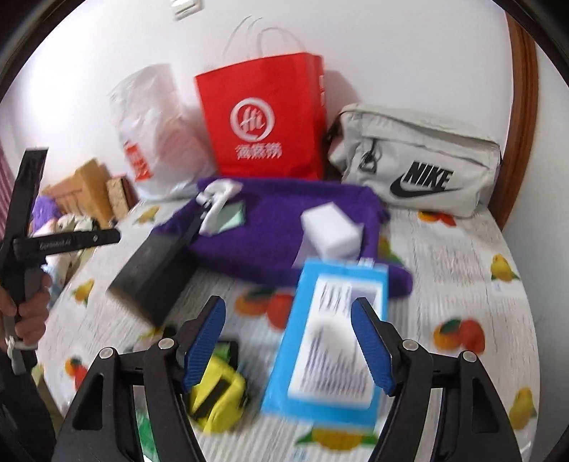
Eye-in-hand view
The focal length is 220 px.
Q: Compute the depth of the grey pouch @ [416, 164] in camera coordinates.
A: 31.2 centimetres
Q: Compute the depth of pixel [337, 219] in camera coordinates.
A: 28.9 centimetres
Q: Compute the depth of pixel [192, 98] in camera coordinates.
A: 47.7 centimetres
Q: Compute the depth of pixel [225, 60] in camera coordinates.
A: 39.8 centimetres
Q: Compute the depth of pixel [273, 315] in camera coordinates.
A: 24.7 centimetres
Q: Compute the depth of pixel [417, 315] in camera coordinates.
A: 21.6 centimetres
